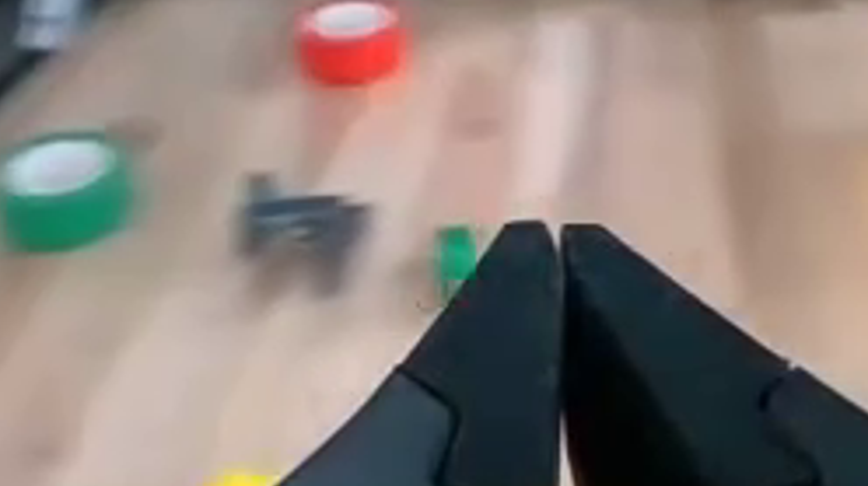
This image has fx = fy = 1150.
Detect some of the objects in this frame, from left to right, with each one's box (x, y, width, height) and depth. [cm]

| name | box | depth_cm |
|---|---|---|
| red tape roll | [298, 0, 108, 87] | 59.8 |
| small green object | [438, 227, 42, 81] | 44.6 |

